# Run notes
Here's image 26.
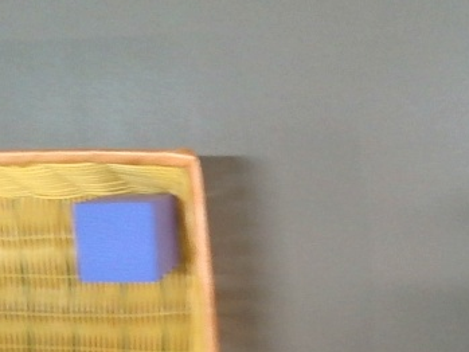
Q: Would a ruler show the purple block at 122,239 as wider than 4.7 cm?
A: Yes
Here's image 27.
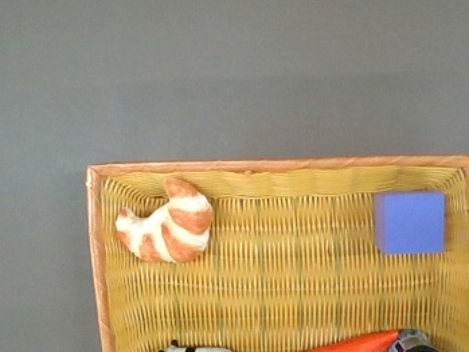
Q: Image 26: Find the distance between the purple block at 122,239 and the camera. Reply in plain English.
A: It's roughly 38.2 cm from the lens.
